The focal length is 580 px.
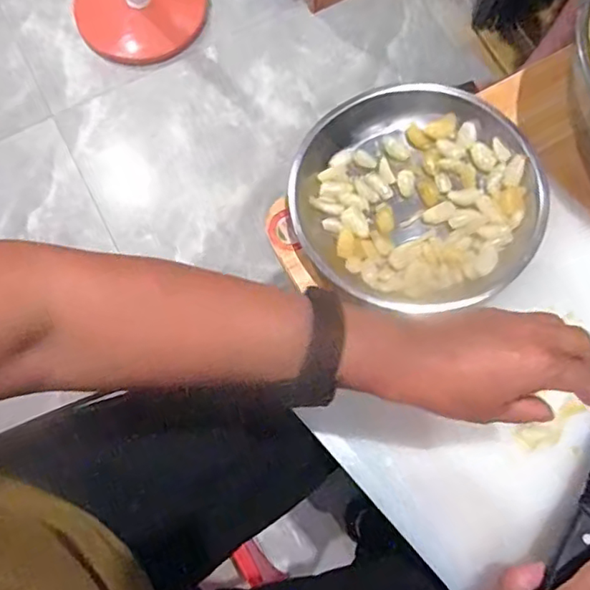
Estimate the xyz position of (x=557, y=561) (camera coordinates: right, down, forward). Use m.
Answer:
(0.188, 0.192, 0.413)

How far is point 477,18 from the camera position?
3.975ft

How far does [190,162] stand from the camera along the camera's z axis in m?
1.16

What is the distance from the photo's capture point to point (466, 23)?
4.055 feet

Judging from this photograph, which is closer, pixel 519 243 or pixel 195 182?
pixel 519 243

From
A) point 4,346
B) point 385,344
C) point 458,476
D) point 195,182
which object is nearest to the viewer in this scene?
point 4,346

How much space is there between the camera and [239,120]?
1181 mm

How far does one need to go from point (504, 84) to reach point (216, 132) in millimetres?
712

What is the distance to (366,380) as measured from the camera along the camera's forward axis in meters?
0.34

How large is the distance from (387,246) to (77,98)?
0.94 meters

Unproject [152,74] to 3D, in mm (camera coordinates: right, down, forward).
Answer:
(-300, -463, 1211)

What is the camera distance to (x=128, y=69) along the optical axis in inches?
47.69

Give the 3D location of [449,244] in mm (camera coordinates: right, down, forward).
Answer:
(138, -45, 516)

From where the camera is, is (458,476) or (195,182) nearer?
(458,476)

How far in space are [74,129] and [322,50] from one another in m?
0.54

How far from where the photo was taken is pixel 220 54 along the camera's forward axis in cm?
121.2

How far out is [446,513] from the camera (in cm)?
48.4

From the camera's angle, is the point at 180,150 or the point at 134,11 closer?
the point at 180,150

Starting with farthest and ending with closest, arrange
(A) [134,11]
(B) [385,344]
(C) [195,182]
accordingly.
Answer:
(A) [134,11] → (C) [195,182] → (B) [385,344]

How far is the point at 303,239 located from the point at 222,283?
227 millimetres

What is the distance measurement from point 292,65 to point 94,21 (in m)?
0.50

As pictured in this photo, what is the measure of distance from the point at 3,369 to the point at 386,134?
41.4 cm

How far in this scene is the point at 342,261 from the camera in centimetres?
51.8
